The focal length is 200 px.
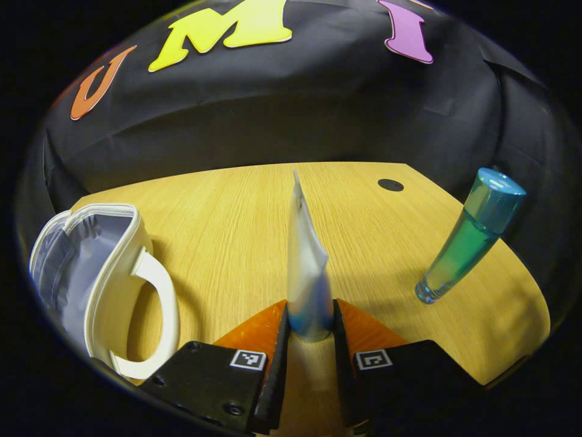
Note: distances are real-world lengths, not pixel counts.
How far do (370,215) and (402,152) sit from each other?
0.975 feet

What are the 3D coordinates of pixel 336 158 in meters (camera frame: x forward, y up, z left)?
(0.416, 0.159, -0.103)

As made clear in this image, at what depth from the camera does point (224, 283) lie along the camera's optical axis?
6.51 inches

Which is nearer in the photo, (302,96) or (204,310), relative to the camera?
(204,310)

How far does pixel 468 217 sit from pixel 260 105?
0.39 m

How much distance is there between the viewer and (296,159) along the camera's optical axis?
0.41m

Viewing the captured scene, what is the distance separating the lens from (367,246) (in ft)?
0.65

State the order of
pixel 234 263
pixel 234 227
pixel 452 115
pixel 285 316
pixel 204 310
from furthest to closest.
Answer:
pixel 452 115
pixel 234 227
pixel 234 263
pixel 204 310
pixel 285 316

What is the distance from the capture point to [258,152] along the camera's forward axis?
1.286 ft

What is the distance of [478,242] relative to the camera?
7.7cm

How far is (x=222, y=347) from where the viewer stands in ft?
0.23

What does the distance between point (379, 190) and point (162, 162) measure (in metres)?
0.48

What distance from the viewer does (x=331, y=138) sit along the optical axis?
0.38 meters

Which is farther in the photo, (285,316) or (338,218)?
(338,218)

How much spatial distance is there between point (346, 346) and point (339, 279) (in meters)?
0.09

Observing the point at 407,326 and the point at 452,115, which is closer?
the point at 407,326

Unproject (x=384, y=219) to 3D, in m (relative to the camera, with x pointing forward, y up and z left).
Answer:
(0.235, -0.001, -0.124)

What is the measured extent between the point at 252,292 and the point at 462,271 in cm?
17.5

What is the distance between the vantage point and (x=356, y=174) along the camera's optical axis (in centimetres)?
35.4

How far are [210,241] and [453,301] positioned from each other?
0.28 m

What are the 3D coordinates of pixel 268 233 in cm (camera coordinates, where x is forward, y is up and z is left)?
(22.3, -2.0, 2.6)

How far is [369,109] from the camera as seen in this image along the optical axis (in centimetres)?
33.4

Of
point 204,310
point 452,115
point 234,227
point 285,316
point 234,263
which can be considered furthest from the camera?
point 452,115
